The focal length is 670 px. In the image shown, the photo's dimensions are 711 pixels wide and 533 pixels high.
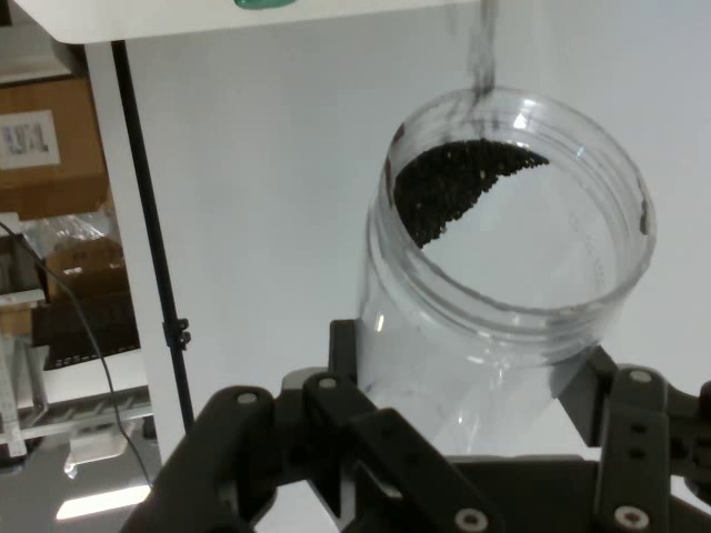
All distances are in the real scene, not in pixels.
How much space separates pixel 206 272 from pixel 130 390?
7.279ft

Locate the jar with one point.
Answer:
(499,300)

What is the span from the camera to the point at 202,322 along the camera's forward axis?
3.617 ft

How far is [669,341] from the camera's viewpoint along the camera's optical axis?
1.117 meters

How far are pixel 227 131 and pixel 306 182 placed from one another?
146 millimetres

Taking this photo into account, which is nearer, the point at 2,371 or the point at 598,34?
the point at 598,34

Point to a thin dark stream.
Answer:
(481,56)

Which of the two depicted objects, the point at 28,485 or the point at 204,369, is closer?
the point at 204,369

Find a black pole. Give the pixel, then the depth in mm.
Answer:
(150, 222), 876 mm

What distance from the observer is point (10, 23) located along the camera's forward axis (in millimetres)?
1082

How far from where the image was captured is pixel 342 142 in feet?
3.483

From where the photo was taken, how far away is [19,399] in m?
3.297

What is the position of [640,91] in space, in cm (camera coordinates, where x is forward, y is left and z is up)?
(105.6, -44.2, 27.2)

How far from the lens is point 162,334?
109.1cm

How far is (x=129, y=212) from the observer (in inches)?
41.71

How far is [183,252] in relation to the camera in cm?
108.5

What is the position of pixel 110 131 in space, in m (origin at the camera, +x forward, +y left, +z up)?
(1.045, 0.379, 0.208)

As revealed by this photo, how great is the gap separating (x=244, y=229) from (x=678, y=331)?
28.66 inches

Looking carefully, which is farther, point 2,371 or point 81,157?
point 2,371

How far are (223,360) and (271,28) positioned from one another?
534 millimetres
